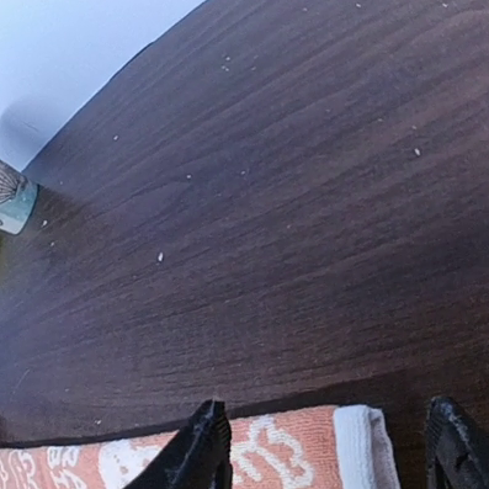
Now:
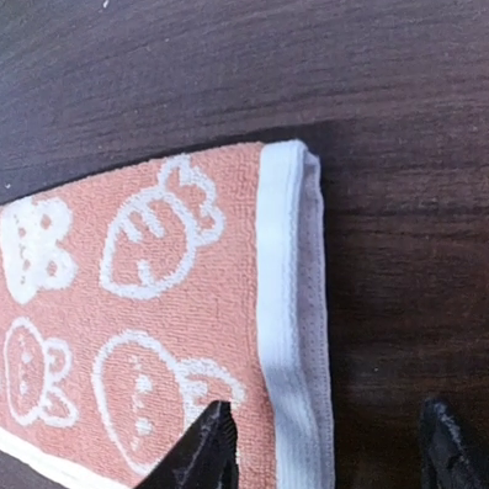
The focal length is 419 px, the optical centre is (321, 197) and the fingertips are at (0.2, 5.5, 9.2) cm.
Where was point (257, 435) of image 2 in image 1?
out of view
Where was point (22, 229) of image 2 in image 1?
[124, 468]
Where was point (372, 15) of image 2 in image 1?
[402, 270]
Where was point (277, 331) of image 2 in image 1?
out of view
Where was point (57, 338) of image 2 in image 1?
out of view
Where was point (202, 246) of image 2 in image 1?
out of view
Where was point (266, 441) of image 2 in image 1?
out of view
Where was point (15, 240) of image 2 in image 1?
[118, 476]
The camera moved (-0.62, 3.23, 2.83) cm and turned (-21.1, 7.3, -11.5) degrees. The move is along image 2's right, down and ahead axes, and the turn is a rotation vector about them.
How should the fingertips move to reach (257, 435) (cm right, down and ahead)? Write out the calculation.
In image 1: out of view, so can't triangulate
Depth by eye ~ 9.9 cm
Right of the camera ~ -1.7 cm
Down from the camera ~ 6.4 cm
Offset = (right, down, depth) - fingertips = (-1.7, 6.4, 9.9) - (0.2, 5.5, 9.2) = (-1.9, 0.9, 0.7) cm
If I closed now, would that point be between the fingertips? maybe
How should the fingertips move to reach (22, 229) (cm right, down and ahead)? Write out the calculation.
In image 1: (124, 468)
Lens distortion: noticeable, but triangulation still works here
With the camera's turn undone = (124, 468) rotated by (21.1, -7.3, 11.5) degrees = (54, 252)
Parallax in x = 54 - 22 = 32 px
Pixels from centre = 54 - 321 = -267 px
Depth = (focal length * move right - pixels from centre * move ahead) / parallax = (419 * (-0.62) - (-267) * 2.83) / 32 = (-259.78 - (-755.61)) / 32 = 495.83 / 32 = 15.5 cm
Right of the camera ~ -13.5 cm
Down from the camera ~ 1.5 cm
Offset = (right, down, depth) - fingertips = (-13.5, 1.5, 15.5) - (0.2, 5.5, 9.2) = (-13.7, -4.0, 6.3) cm
If I closed now, would that point be between the fingertips? no
